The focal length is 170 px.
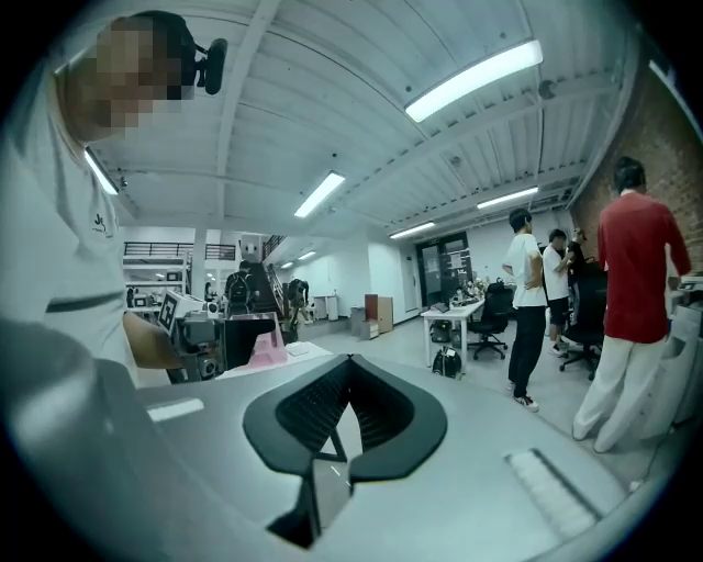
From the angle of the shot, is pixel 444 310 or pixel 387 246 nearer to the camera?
pixel 444 310

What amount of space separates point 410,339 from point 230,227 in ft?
14.684

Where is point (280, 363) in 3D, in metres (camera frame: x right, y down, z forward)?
(-0.448, 0.547, 0.894)

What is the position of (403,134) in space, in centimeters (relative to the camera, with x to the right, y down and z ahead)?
(58.7, -166.3, 158.8)

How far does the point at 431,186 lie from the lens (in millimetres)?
2698

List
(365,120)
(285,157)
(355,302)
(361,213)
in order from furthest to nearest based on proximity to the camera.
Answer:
(355,302) > (361,213) > (285,157) > (365,120)

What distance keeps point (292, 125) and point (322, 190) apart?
856 millimetres

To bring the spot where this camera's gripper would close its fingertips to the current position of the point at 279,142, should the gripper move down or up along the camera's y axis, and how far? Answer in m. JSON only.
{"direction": "up", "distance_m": 1.596}

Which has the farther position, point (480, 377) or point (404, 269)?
point (404, 269)

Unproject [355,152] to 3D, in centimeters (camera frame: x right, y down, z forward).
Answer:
(1.4, -158.3, 186.8)

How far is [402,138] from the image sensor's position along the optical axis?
1.661 m

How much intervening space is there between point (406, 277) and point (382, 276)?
1.125m

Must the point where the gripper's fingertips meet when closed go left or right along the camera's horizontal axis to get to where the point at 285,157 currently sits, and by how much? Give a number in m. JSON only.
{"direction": "left", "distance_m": 0.888}

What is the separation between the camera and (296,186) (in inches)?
96.37

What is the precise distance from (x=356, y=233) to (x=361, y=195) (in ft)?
6.313

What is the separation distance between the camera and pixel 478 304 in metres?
2.108

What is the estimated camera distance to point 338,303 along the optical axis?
4.894m

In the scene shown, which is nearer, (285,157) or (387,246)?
(285,157)

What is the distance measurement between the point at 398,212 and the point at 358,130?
2428 mm

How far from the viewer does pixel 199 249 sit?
100.95 inches

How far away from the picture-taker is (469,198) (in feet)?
9.756

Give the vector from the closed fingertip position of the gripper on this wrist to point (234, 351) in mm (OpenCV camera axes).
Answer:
(-179, 68, 106)

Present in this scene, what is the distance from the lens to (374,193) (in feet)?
9.623

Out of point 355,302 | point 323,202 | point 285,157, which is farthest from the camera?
point 355,302

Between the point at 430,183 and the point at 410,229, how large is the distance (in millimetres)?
1295

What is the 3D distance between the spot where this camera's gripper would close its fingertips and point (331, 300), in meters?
4.825

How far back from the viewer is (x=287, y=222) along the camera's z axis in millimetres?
3736
